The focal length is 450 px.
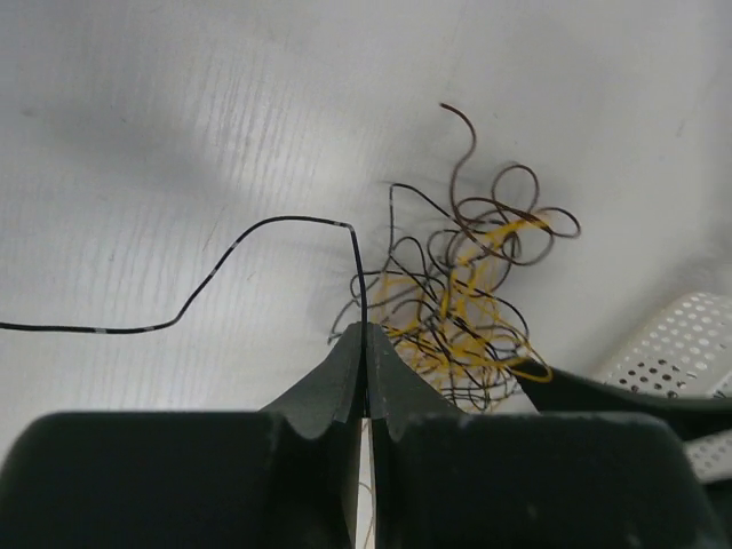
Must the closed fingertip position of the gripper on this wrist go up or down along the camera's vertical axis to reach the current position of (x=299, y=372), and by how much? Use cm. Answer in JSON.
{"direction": "down", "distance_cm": 3.4}

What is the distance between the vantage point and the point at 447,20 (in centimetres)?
21.6

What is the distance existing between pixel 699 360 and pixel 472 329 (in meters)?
0.222

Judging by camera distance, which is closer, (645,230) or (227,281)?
(227,281)

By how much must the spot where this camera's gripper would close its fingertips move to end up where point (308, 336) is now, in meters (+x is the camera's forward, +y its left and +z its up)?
(0.107, 0.024, -0.013)

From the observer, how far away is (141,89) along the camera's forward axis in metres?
0.176

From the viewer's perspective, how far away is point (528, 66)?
0.247m

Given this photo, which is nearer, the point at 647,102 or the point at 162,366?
the point at 162,366

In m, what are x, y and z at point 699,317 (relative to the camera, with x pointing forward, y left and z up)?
(0.392, -0.313, -0.029)

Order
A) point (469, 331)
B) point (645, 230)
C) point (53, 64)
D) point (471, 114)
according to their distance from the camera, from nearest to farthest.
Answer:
1. point (53, 64)
2. point (471, 114)
3. point (469, 331)
4. point (645, 230)

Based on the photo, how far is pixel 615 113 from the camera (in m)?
0.291

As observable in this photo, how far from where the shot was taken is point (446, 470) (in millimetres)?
31

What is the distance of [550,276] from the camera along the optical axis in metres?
0.328

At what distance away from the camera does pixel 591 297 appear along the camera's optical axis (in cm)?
36.4

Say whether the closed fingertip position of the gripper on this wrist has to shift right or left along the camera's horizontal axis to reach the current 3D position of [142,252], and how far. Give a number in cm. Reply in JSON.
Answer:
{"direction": "left", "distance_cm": 9.2}

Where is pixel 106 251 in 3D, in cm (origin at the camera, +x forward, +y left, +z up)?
(19.5, 10.6, 1.5)

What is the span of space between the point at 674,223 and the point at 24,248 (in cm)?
45.3

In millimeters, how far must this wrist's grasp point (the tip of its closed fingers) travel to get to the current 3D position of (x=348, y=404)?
68

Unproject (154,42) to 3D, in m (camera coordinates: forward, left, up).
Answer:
(0.171, 0.075, 0.093)

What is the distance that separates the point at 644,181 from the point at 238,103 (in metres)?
0.306

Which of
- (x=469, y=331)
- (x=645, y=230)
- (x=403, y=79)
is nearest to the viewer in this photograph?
(x=403, y=79)

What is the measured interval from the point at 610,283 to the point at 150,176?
35.1 centimetres

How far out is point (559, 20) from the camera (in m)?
0.243

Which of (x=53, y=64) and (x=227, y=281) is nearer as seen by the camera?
(x=53, y=64)

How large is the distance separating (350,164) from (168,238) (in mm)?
94

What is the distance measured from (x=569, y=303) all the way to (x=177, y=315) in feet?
0.950

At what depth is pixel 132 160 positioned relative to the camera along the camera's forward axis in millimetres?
184
